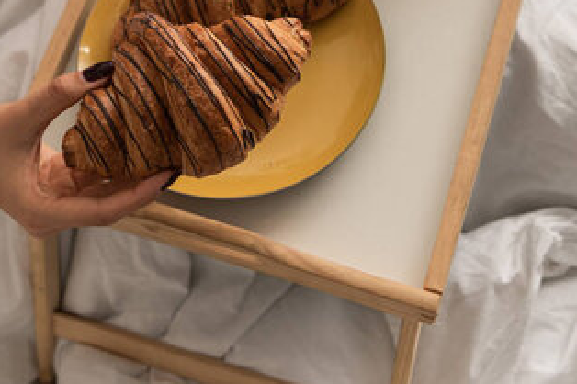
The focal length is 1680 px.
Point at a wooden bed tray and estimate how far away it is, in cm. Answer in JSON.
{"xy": [407, 8], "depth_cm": 112.5}
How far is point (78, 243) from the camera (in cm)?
123.9
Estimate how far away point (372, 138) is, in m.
1.076
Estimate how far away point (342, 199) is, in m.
1.054
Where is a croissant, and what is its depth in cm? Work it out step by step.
Pixel: (186, 96)
Edges: (63, 153), (309, 39)
Size in pixels = √((309 - 63)² + (153 - 39)²) = 271 px
Actual size ≈ 15.8 cm
Depth = focal length · actual size / size in pixels = 1680 · 15.8 / 271 = 97.9 cm
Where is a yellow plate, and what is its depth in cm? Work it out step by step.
Pixel: (305, 105)
Edges: (85, 32), (368, 116)
Size in pixels = √((368 - 85)² + (116 - 32)²) = 295 px
Actual size ≈ 19.0 cm
Depth = focal length · actual size / size in pixels = 1680 · 19.0 / 295 = 108.2 cm
